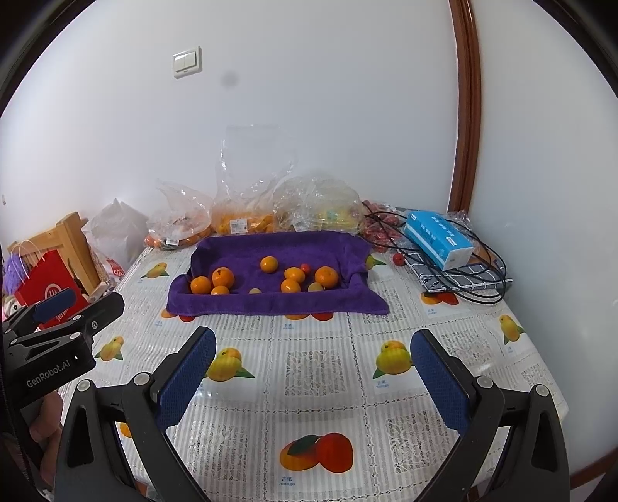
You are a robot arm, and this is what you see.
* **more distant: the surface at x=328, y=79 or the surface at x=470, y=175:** the surface at x=470, y=175
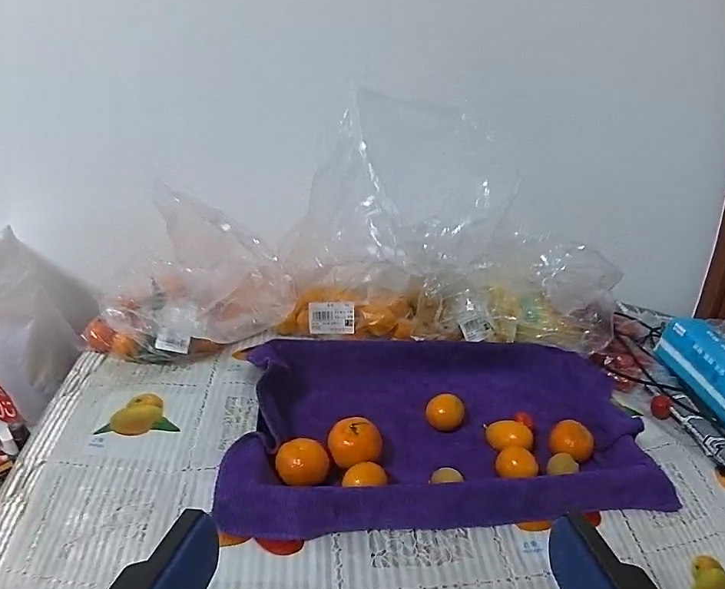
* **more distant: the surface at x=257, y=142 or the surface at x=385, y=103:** the surface at x=257, y=142
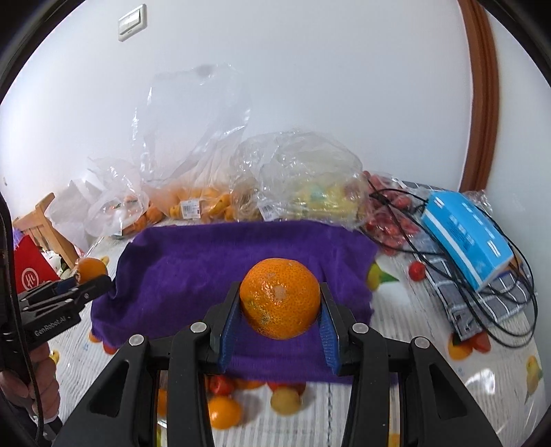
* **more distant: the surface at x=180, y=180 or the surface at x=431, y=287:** the surface at x=180, y=180
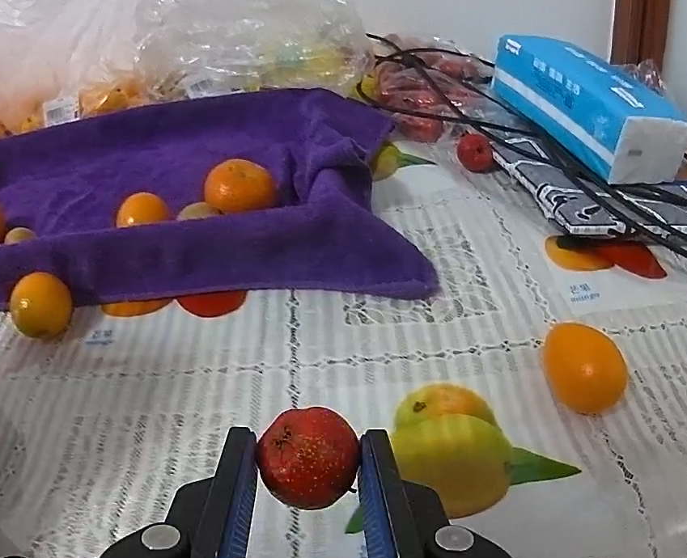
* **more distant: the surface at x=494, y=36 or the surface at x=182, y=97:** the surface at x=494, y=36
